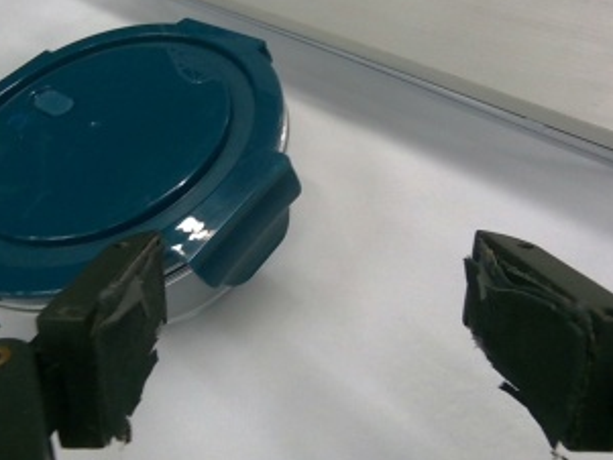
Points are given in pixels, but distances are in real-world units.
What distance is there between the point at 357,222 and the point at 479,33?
147mm

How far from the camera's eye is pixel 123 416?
7.3cm

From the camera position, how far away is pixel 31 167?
161 millimetres

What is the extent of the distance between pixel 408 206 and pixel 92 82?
0.156 m

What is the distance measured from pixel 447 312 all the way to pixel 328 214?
73mm

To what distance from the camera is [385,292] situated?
0.197 meters

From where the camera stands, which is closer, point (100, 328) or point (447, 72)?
point (100, 328)

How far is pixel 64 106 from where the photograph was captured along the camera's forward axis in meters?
0.179

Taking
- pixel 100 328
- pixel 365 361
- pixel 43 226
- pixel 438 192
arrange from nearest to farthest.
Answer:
pixel 100 328
pixel 43 226
pixel 365 361
pixel 438 192

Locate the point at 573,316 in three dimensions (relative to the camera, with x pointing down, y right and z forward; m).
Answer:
(0.014, 0.041, 0.071)

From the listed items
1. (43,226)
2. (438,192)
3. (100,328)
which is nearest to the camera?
(100,328)

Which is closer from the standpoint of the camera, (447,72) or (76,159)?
(76,159)

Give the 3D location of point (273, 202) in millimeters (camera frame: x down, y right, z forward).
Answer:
(-9, -11, 149)

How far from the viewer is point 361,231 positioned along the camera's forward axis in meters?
0.216

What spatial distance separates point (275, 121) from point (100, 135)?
6.9 centimetres

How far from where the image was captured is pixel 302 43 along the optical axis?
30.5 centimetres

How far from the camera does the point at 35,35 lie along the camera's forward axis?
0.356 m

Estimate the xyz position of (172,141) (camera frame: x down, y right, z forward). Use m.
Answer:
(-0.032, -0.049, 0.159)

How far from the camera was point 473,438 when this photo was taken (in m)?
0.160

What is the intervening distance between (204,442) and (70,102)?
149 millimetres

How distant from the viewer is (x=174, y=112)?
0.551ft

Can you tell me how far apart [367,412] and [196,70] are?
153 millimetres
